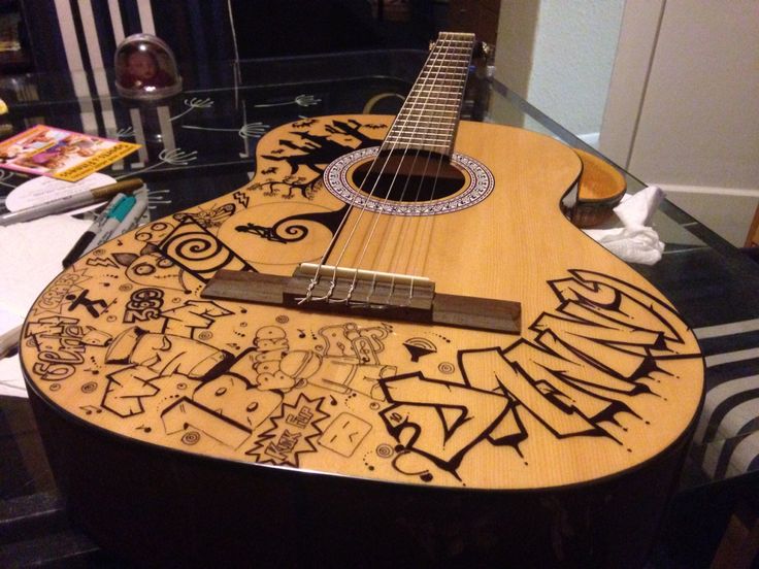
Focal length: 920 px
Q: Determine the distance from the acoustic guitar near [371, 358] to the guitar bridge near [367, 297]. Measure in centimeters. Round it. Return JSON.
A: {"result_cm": 5}
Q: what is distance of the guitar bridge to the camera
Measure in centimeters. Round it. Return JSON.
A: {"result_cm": 55}
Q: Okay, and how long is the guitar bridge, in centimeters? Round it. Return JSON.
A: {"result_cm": 19}
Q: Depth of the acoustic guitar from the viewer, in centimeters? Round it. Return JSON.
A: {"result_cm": 52}
